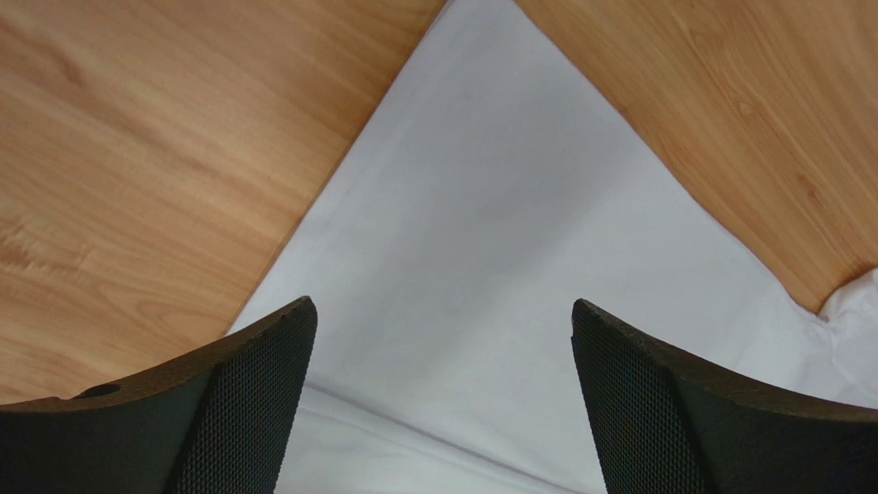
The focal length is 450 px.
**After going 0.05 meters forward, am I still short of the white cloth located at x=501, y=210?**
Yes

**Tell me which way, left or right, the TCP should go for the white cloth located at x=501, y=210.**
Right

